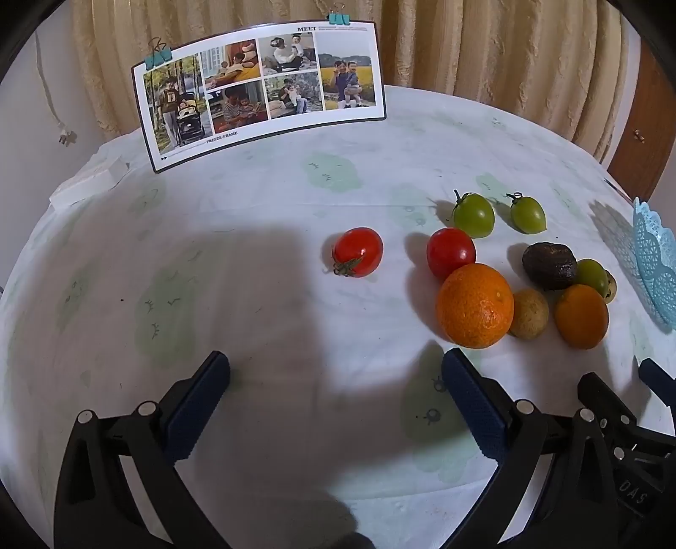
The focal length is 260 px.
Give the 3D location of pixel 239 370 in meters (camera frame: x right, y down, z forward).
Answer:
(-0.043, 0.042, 0.108)

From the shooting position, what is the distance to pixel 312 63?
0.714ft

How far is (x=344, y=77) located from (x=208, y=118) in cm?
16.2

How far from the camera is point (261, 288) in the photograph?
0.134 meters

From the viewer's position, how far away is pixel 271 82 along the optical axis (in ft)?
0.715

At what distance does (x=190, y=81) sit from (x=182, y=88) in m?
0.011

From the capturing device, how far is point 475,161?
0.224m

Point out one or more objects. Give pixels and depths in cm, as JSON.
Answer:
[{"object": "red tomato", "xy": [358, 252], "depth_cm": 12.3}, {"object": "tablecloth", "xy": [253, 262], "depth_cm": 14.5}, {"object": "large orange", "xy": [475, 304], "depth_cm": 9.6}]

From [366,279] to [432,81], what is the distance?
0.734 meters

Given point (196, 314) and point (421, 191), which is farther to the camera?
point (421, 191)

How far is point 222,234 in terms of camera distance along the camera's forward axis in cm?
16.0

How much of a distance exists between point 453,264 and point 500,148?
0.855 ft

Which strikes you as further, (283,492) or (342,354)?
(342,354)

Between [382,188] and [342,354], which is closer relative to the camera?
[342,354]

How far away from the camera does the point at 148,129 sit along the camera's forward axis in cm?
19.5

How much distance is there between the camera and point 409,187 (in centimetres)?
18.9

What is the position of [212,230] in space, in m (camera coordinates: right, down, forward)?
(-0.084, -0.033, 0.162)

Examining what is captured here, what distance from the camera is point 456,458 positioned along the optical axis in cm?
8.2
